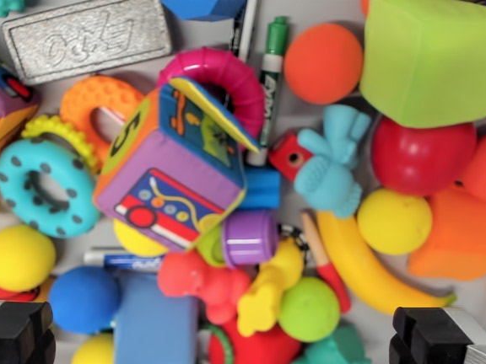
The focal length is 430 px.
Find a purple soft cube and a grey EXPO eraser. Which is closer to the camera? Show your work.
Purple soft cube: pixel (174, 161), depth ≈ 27.6 cm
Grey EXPO eraser: pixel (88, 35), depth ≈ 34.2 cm
Compare the depths: 27.6 < 34.2
Closer: purple soft cube
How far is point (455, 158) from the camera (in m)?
0.337
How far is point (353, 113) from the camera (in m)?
0.349
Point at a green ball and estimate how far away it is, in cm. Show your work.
Position in the image: (309, 309)
Endpoints: (285, 331), (333, 291)
Apparent size = √((333 − 285)² + (331 − 291)²) = 62 px
True size ≈ 5.9 cm
Depth = focal length × true size ÷ apparent size = 430 × 5.9 ÷ 62 = 40.9 cm
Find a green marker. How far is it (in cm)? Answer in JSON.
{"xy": [272, 72], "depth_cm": 35.8}
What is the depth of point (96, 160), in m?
0.375
